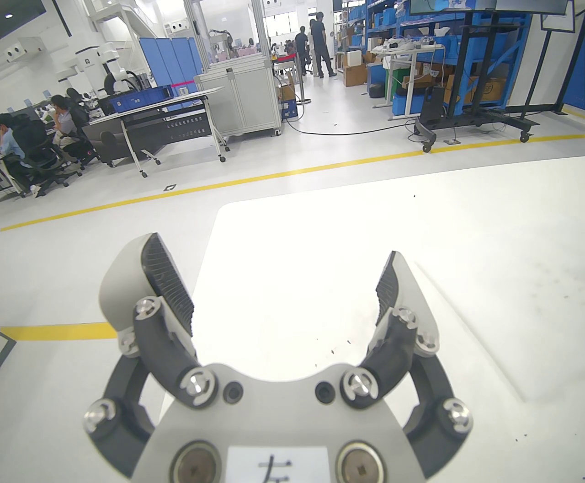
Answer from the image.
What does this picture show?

An open grey and black gripper reaches over a white surface in a bright workspace, with people, desks, wheeled stands and blue shelving in the background.

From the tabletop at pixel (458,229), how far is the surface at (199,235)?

149 centimeters

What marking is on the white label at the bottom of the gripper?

It has a dark handwritten character on it, partly cut off by the edge of the photo.

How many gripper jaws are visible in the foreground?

Two jaws

